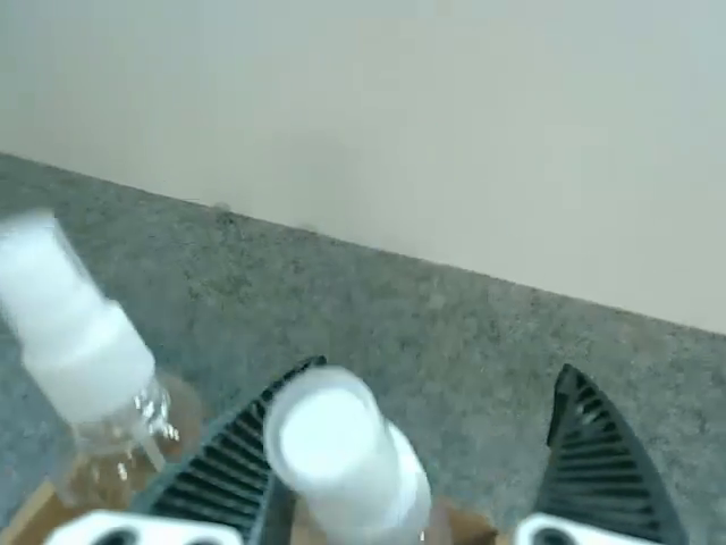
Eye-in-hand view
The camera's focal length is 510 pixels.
A string stretched from the spot at 621,365 to the pale wall seen at 455,137 would measure 0.15 metres.
Comparing the spot at 109,164 with the spot at 365,315, the nearer to the camera is the spot at 365,315.
By my estimate, the pale wall seen at 455,137 is 0.27 metres from the camera.
The camera sees the spot at 533,118 at a depth of 0.25 metres.
Between the spot at 621,365 and the spot at 18,443, the object deeper in the scene is the spot at 621,365.
Measured in 3D, the distance from the spot at 109,164 to the spot at 365,315 is 0.22 metres.
